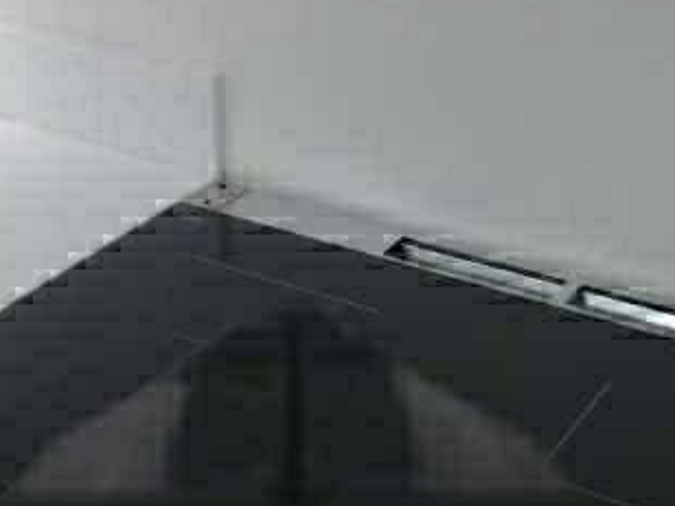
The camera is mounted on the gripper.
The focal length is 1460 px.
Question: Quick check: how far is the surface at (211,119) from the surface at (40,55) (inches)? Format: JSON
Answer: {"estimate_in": 6.4}

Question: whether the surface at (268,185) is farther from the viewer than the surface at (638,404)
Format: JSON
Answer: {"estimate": true}

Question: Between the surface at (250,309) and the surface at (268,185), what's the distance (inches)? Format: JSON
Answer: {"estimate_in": 5.4}

